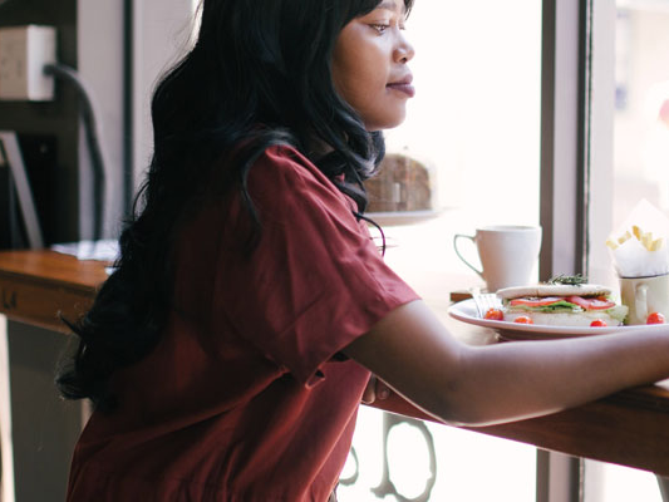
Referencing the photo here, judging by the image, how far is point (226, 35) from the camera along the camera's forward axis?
3.82 feet

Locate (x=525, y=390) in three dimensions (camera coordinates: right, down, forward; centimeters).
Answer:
(16, 12, 102)

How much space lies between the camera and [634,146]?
1.77 metres

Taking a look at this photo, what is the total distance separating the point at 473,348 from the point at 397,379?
75 mm

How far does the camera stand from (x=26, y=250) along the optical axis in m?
2.34

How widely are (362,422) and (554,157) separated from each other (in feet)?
2.41

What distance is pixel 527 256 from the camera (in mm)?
1568

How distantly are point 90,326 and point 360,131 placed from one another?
1.11 ft

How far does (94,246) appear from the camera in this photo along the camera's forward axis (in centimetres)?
234

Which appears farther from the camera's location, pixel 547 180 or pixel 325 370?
pixel 547 180

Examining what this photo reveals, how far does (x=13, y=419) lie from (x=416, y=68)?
118 cm

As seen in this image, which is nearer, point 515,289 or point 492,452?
point 515,289

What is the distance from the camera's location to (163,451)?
119 cm

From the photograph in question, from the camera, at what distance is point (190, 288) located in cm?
108

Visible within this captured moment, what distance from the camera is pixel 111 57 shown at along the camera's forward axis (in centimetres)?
249

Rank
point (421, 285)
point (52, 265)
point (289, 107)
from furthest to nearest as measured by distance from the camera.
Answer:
1. point (52, 265)
2. point (421, 285)
3. point (289, 107)

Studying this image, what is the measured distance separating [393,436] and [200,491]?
42.4 inches

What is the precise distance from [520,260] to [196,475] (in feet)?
1.93

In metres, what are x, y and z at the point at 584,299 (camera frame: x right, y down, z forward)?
(0.27, 0.05, 1.30)

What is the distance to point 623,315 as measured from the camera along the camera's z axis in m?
1.29

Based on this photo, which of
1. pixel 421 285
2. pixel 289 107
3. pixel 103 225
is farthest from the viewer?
pixel 103 225

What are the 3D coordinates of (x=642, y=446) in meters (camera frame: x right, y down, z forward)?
(0.27, 0.17, 1.05)

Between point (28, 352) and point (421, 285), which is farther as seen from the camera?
point (28, 352)
